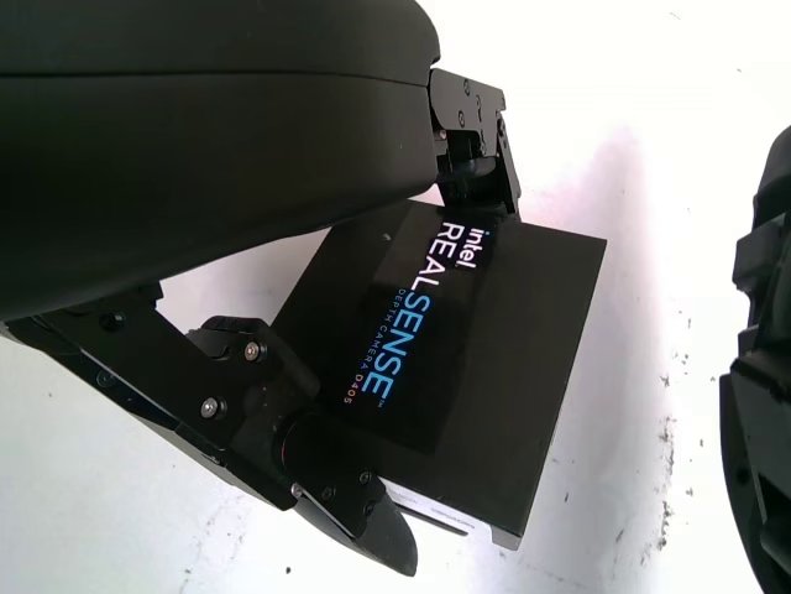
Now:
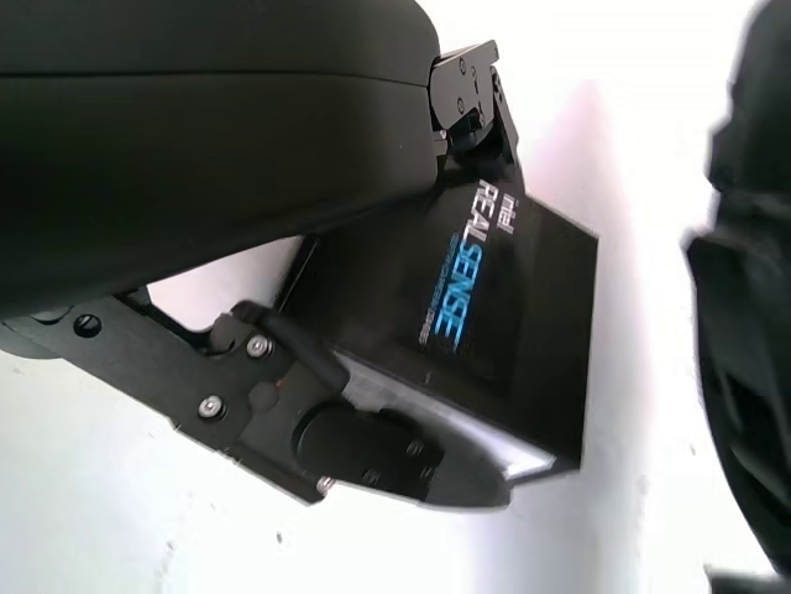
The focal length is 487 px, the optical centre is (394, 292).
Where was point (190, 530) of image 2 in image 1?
[208, 558]
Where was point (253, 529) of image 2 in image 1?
[266, 560]
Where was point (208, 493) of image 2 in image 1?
[226, 524]
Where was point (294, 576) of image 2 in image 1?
out of view
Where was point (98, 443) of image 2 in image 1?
[127, 470]
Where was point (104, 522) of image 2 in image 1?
[128, 546]
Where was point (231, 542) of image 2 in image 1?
[245, 572]
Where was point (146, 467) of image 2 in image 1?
[170, 496]
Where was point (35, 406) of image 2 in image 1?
[71, 431]
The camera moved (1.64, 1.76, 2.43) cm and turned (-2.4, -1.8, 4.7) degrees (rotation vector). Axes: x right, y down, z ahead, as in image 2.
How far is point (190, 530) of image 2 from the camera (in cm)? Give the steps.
Same point in image 1: (208, 558)
Lens distortion: small
With the camera's turn undone = (208, 558) rotated by (2.4, 1.8, -4.7) degrees = (250, 543)
Parallax in x = 250 - 190 = 60 px
Pixels from centre = 250 - 394 = -144 px
Depth = (focal length · move right - pixels from centre · move ahead) / parallax = (487 · 1.64 - (-144) · 2.43) / 60 = (798.68 - (-349.92)) / 60 = 1148.6 / 60 = 19.1 cm
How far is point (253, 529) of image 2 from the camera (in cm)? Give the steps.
Same point in image 1: (266, 560)
Lens distortion: small
With the camera's turn undone = (266, 560) rotated by (2.4, 1.8, -4.7) degrees = (306, 541)
Parallax in x = 306 - 253 = 53 px
Pixels from centre = 306 - 394 = -88 px
Depth = (focal length · move right - pixels from centre · move ahead) / parallax = (487 · 1.64 - (-88) · 2.43) / 53 = (798.68 - (-213.84)) / 53 = 1012.52 / 53 = 19.1 cm
